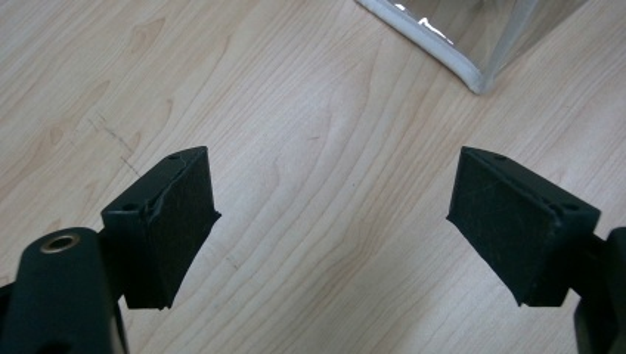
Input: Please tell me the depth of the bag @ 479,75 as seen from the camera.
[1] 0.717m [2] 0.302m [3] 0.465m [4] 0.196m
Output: [4] 0.196m
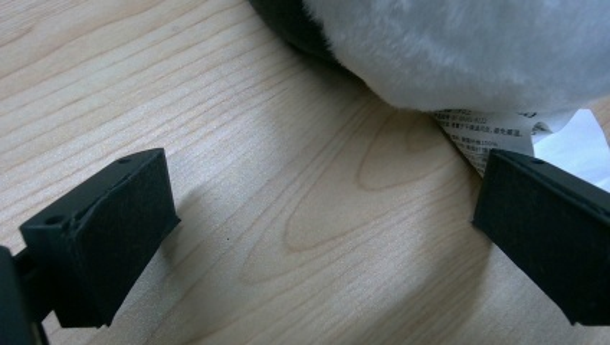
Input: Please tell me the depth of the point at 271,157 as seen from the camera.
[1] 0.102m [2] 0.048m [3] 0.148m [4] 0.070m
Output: [1] 0.102m
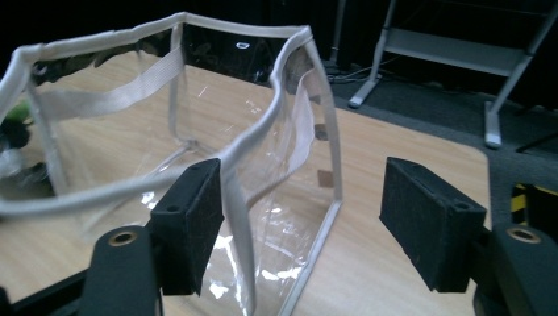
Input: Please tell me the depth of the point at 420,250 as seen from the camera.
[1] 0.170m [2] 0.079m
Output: [2] 0.079m
